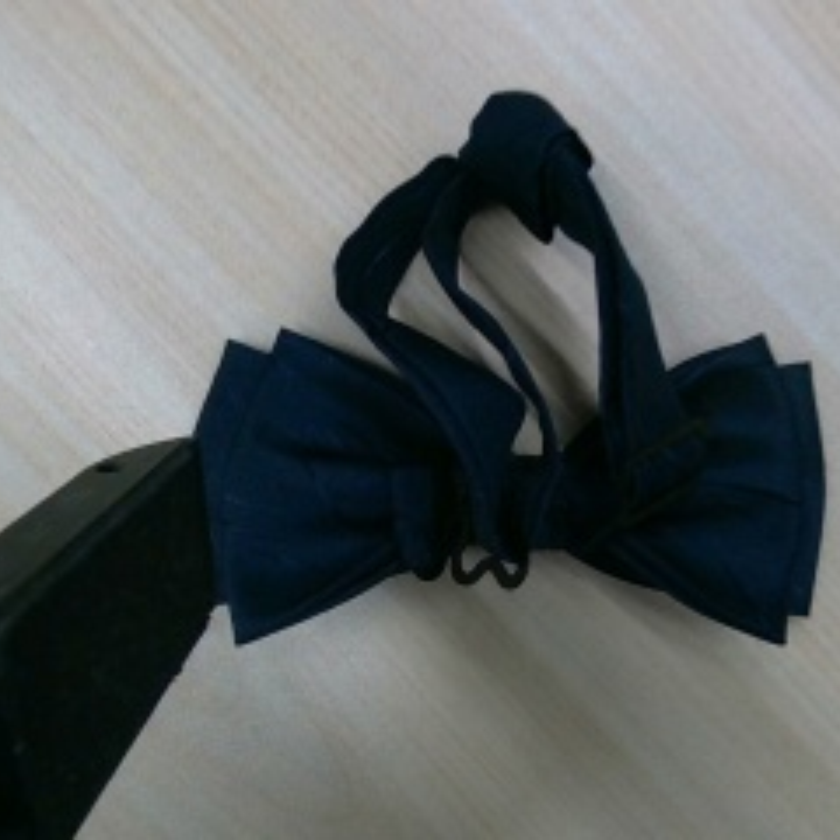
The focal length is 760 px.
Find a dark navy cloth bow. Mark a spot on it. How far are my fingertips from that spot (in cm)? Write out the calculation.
Where the fingertips would meet: pixel (555, 463), depth ~ 11.2 cm
Dark navy cloth bow: pixel (365, 474), depth ~ 13.7 cm
Ahead = object depth - fingertip depth = 13.7 - 11.2 = 2.5 cm
Right of the fingertips ~ -3.2 cm
Down from the fingertips ~ 0.3 cm
Total distance = sqrt(ahead**2 + right**2 + down**2) = sqrt(2.5**2 + (-3.2)**2 + 0.3**2) = 4.1 cm
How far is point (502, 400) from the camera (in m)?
0.14
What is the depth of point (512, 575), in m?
0.15
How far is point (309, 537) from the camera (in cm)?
13.9
